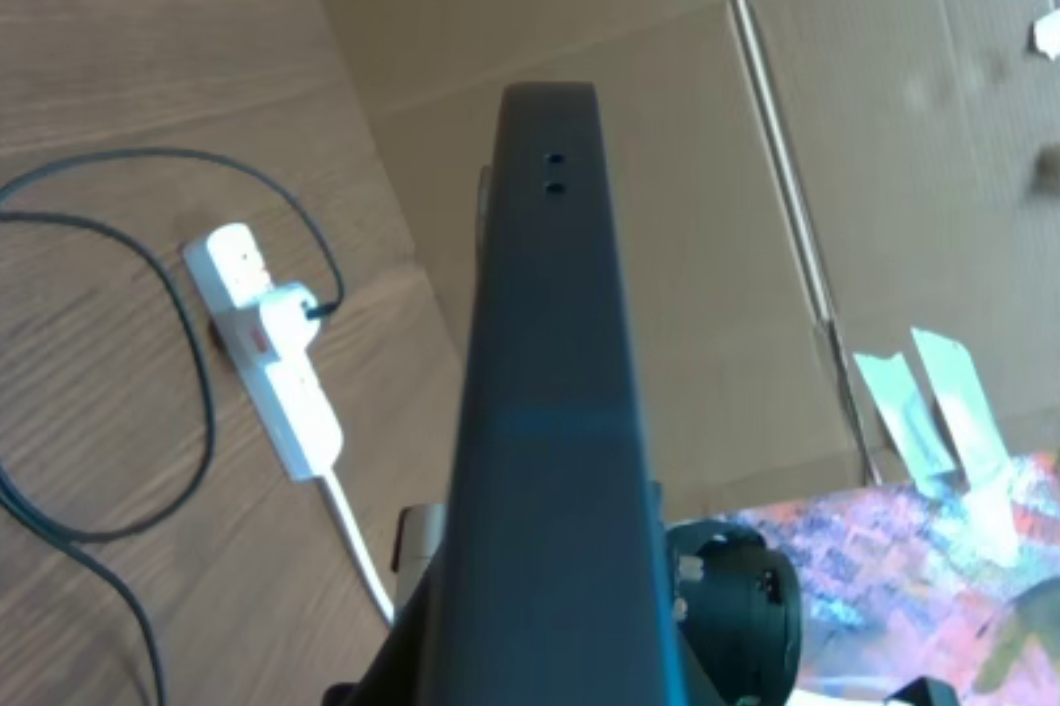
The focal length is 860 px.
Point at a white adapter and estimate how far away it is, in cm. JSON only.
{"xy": [268, 332], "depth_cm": 61.5}
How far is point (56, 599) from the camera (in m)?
0.451
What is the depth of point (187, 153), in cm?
66.0
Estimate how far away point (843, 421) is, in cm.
99.1
